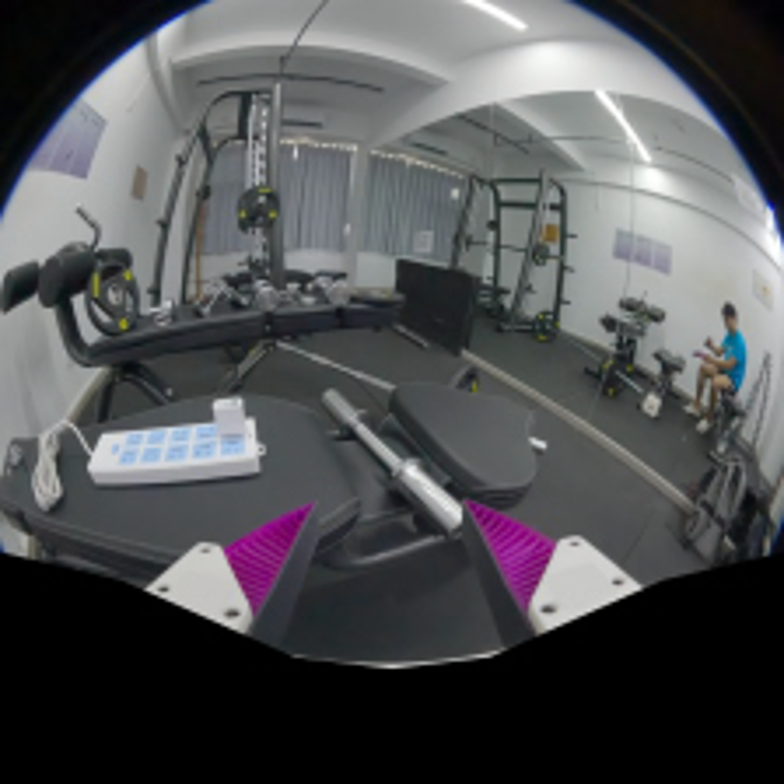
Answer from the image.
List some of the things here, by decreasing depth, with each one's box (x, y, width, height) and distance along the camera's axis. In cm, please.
gray curtain: [364, 154, 102, 108]; 446.2 cm
black weight plate: [532, 312, 24, 31]; 371.7 cm
gray curtain: [203, 144, 151, 112]; 367.9 cm
black flat panel: [396, 259, 84, 95]; 271.4 cm
black weight plate: [238, 186, 42, 45]; 163.4 cm
black weight bench: [0, 385, 536, 199]; 50.6 cm
silver dumbbell bar: [322, 388, 140, 151]; 42.9 cm
white power strip: [88, 420, 174, 66]; 33.9 cm

